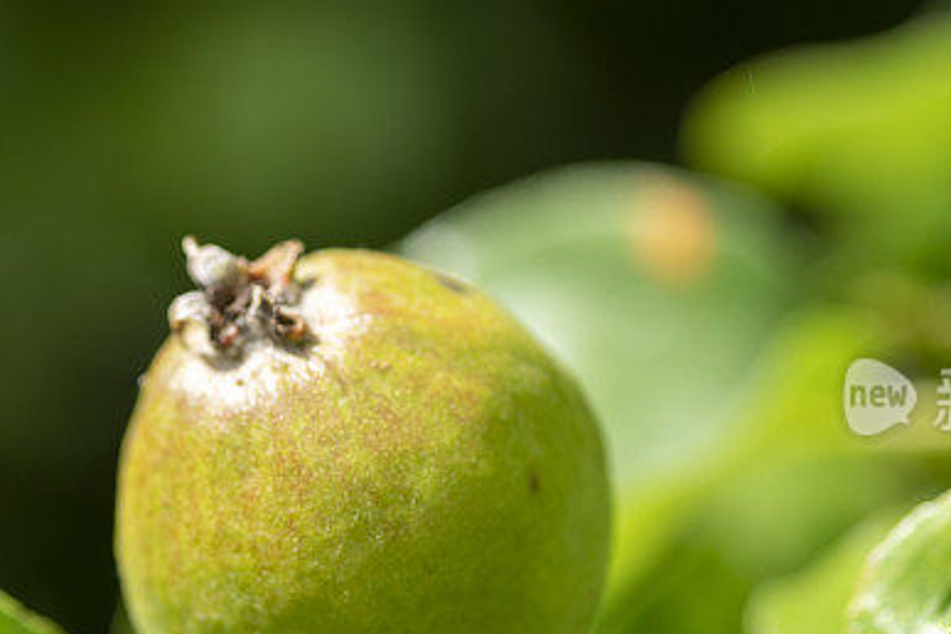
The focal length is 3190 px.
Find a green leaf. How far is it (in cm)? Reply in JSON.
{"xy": [632, 298], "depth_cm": 25.4}
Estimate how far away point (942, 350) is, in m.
0.254
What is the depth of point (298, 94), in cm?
40.5
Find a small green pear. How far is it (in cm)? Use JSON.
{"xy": [367, 522], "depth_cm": 16.1}
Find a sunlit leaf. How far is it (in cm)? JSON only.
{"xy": [895, 136], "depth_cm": 29.2}
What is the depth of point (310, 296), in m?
0.167
